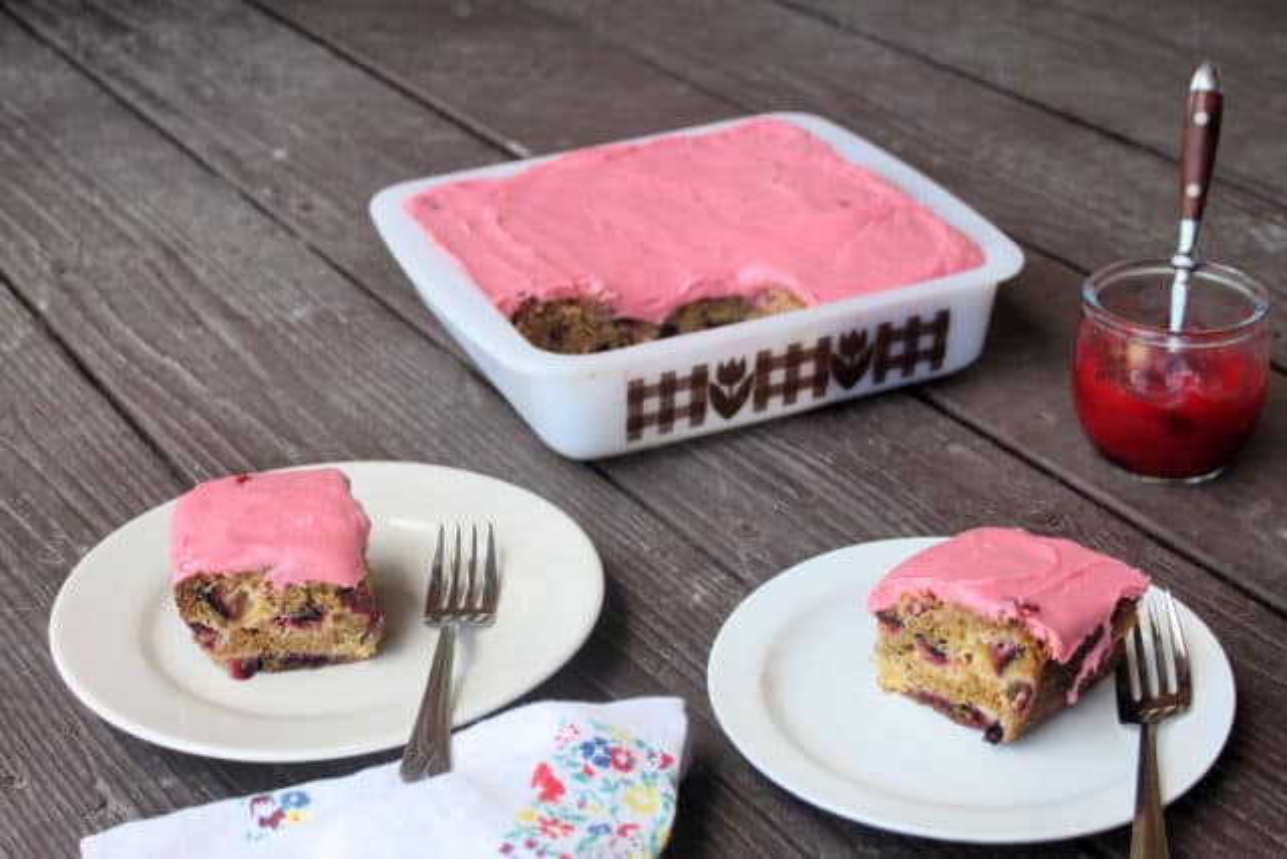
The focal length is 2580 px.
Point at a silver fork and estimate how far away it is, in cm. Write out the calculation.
Pixel: (449, 614)
Edge pixels: (417, 779), (475, 526)
Size in the image = √((475 - 417)² + (779 - 526)²) = 260 px
Real size ≈ 8.9 cm
Distance from the camera = focal length · real size / size in the image = 2580 · 8.9 / 260 = 88.3 cm
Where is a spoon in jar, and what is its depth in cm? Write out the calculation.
Pixel: (1195, 178)
Edge pixels: (1175, 330), (1209, 63)
Size in the image = √((1209 - 1175)² + (330 - 63)²) = 269 px
Real size ≈ 10.0 cm
Distance from the camera = focal length · real size / size in the image = 2580 · 10.0 / 269 = 95.9 cm
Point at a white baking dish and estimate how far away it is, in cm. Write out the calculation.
Pixel: (714, 355)
Edge pixels: (461, 342), (986, 312)
Size in the image = √((986 - 461)² + (342 - 312)²) = 526 px
Real size ≈ 20.6 cm
Distance from the camera = focal length · real size / size in the image = 2580 · 20.6 / 526 = 101.0 cm
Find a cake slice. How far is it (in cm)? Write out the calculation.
Pixel: (1002, 626)
Edge pixels: (877, 646), (1135, 604)
Size in the image = √((1135 - 877)² + (646 - 604)²) = 261 px
Real size ≈ 8.4 cm
Distance from the camera = focal length · real size / size in the image = 2580 · 8.4 / 261 = 83.0 cm
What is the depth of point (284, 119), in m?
1.350
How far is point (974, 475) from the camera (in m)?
0.999
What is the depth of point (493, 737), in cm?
81.2
